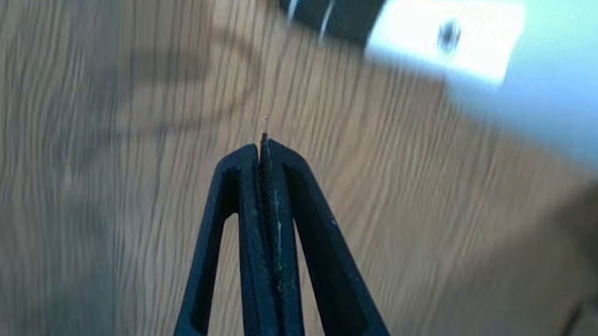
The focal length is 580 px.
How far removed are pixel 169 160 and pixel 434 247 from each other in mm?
204

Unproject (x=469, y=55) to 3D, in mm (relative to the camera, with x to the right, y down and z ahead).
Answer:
(64, -44, 235)

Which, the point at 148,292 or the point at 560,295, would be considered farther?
the point at 560,295

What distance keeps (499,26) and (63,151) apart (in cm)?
26.4

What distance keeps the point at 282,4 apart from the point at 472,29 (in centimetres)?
14.3

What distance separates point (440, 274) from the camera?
447 millimetres

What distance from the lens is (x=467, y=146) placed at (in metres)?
0.405

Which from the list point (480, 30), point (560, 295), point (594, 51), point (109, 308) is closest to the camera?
point (594, 51)

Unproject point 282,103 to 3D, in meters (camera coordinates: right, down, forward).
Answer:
(-0.012, -0.041, 0.369)

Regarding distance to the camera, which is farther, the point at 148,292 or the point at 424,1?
the point at 148,292

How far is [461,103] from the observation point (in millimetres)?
267

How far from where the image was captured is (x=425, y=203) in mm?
418

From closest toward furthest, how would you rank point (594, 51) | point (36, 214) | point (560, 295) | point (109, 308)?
point (594, 51) → point (36, 214) → point (109, 308) → point (560, 295)

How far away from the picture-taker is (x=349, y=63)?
36.7cm

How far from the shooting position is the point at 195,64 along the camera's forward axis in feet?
1.143

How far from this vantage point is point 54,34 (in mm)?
325

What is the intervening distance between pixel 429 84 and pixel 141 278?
0.783ft

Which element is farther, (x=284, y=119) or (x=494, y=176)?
(x=494, y=176)

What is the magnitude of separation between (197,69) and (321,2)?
11.0 cm

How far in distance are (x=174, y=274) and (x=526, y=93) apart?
0.274 m

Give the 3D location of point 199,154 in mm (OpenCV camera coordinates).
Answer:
(-67, -9, 374)

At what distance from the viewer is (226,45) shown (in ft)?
1.140

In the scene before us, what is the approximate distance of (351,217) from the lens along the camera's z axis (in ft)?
1.356
